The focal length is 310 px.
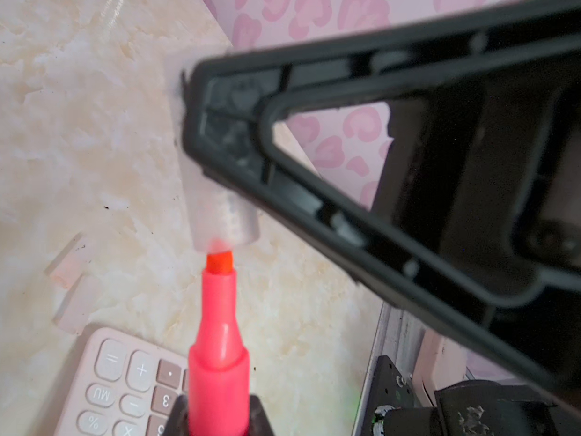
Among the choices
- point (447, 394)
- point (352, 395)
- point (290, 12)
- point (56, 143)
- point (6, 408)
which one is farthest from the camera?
point (290, 12)

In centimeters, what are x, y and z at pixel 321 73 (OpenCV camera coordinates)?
(0.5, -2.3, 5.9)

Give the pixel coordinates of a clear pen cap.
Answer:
(223,218)

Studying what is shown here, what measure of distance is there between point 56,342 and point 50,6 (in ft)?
0.995

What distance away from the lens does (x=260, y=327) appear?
0.312m

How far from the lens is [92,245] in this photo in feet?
0.690

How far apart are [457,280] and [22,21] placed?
0.366 metres

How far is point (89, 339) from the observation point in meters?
0.175

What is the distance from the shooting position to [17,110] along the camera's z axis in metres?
0.206

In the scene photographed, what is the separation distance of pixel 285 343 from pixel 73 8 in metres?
0.397

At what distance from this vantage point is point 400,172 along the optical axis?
95 millimetres

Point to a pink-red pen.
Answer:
(218, 342)

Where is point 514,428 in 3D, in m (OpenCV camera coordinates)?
(0.172, 0.158, 0.294)

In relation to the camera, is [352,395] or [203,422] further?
[352,395]

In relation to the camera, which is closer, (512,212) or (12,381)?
(512,212)

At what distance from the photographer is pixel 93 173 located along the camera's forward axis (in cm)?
23.6

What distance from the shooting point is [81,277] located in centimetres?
19.5

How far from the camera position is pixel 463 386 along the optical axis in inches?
13.01

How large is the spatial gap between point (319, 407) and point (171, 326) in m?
0.183
